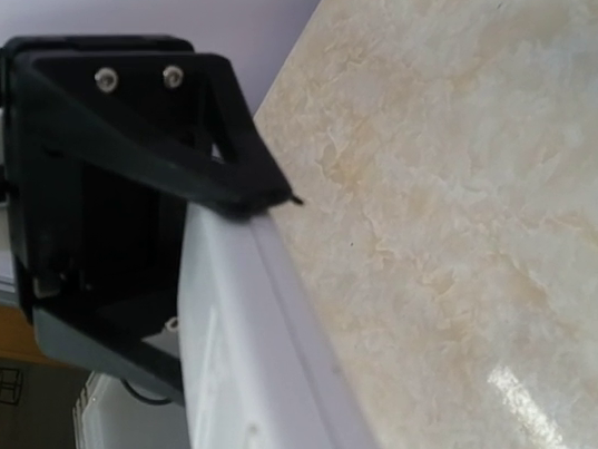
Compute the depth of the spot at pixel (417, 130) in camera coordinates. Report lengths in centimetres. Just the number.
45
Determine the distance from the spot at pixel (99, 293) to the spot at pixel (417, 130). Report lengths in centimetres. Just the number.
33
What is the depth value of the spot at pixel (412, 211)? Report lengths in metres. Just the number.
0.44
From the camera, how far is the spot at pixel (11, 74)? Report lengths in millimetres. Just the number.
147
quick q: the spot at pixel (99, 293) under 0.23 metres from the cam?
yep
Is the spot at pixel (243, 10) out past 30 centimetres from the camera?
yep
